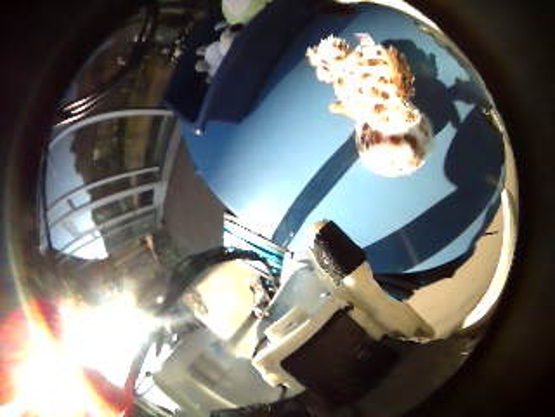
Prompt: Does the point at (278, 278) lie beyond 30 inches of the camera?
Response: Nope.

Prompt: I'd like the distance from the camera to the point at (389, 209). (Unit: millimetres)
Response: About 156 millimetres.

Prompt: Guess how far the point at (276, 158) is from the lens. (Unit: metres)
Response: About 0.219 metres.

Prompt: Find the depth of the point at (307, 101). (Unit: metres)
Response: About 0.163 metres.

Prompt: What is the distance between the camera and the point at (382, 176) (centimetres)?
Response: About 15.0 centimetres.

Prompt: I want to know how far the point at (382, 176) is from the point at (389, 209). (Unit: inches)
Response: About 2.0 inches.

